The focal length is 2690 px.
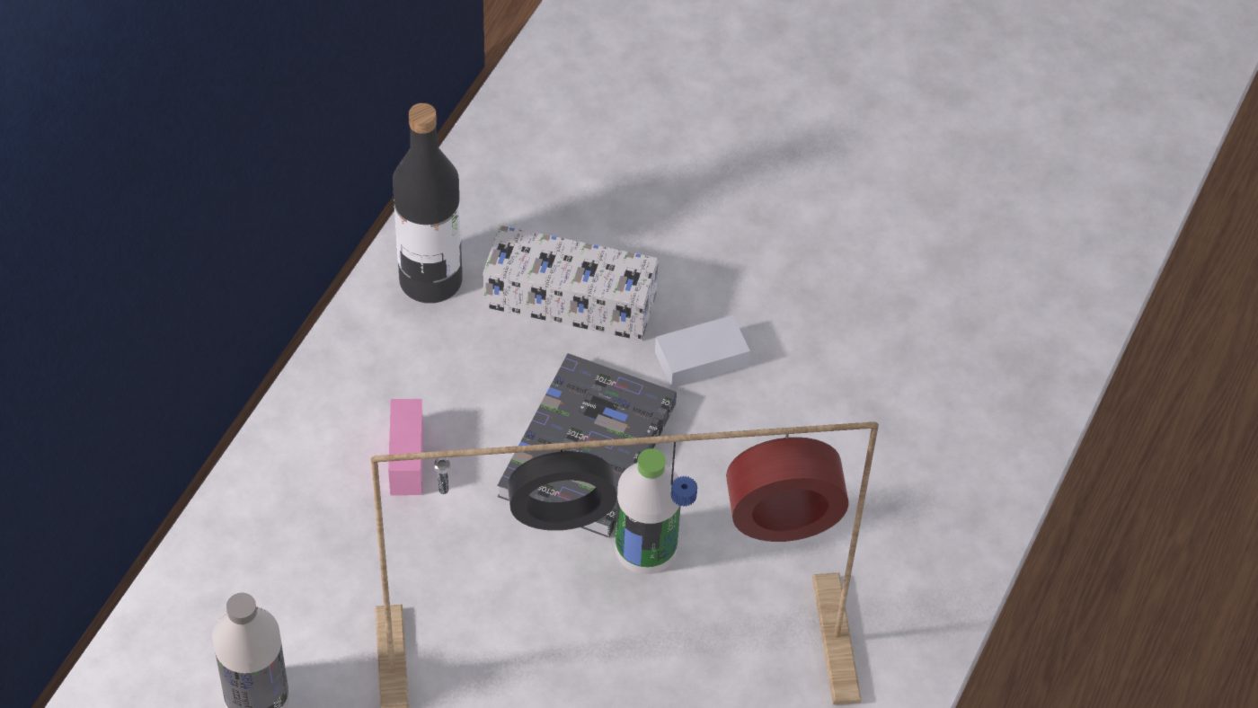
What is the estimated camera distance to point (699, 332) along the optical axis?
315.5 cm

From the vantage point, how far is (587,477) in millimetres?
2593

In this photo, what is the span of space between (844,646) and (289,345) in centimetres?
145.0

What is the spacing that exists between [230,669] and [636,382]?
61.6 cm

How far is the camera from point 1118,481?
402.5cm

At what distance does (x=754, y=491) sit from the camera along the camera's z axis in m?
2.598

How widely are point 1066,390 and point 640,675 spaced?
0.634 meters

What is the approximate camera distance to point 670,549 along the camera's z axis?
2.975 metres

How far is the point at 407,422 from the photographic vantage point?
3.044 meters

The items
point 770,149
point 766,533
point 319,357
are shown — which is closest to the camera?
point 766,533

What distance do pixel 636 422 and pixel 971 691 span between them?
3.130 feet

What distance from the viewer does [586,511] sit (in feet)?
8.701

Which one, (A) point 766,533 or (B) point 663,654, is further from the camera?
(B) point 663,654

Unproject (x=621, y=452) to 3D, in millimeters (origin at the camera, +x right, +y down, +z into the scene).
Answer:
(-9, 112, 3061)

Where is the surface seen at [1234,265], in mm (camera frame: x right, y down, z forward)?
(962, -141, 4272)

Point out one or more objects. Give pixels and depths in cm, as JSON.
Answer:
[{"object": "bottle", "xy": [250, 656], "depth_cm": 275.7}, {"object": "block", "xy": [702, 351], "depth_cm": 313.9}]

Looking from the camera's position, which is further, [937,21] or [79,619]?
[79,619]

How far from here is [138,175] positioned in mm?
3417
